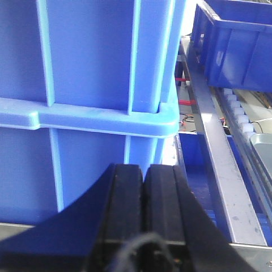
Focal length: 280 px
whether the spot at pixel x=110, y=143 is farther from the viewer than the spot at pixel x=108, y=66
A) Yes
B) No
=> A
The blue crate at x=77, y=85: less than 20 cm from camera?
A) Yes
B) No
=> B
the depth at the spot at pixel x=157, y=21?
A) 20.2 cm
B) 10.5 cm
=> A
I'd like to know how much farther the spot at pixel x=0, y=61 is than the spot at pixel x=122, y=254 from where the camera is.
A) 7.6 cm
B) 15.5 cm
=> B
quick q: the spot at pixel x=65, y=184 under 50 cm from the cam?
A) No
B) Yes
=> B
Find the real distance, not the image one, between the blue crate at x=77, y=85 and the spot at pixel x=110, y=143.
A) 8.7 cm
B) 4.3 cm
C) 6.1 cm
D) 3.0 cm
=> C
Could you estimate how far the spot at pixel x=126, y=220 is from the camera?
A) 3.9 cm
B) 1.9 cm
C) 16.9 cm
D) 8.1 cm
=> D
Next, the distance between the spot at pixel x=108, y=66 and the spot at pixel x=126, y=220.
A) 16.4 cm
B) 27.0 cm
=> A
